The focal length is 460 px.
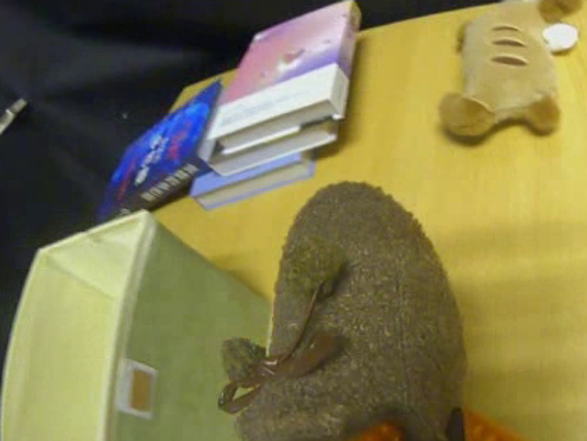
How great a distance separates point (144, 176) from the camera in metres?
0.633

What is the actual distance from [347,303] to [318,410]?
4.3 cm

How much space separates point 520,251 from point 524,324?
7.0cm

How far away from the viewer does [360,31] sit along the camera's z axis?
698 millimetres

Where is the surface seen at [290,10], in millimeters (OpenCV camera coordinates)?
(-31, -411, 723)

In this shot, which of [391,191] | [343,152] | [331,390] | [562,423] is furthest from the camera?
[343,152]

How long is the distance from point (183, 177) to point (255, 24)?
15.33 inches

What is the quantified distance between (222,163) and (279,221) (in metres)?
0.107

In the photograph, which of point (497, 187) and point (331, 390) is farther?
point (497, 187)

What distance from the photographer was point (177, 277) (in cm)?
33.6

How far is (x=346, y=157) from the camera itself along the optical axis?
51.2cm

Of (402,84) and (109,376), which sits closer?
(109,376)

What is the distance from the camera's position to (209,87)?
658 mm

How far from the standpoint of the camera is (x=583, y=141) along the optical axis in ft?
1.139

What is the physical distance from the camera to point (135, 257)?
0.310 m

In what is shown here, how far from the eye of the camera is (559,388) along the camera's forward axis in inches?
9.98

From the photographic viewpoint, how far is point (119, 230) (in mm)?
357

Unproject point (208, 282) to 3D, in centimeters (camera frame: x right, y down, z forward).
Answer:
(-7.1, 5.5, 36.4)

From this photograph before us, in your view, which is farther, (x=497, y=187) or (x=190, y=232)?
(x=190, y=232)

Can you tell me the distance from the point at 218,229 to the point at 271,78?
21.3 cm

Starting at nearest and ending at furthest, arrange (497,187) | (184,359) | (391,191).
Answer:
(184,359), (497,187), (391,191)

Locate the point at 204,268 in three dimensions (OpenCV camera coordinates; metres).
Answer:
(-0.074, 0.043, 0.364)

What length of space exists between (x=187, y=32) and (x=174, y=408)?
78.7 cm
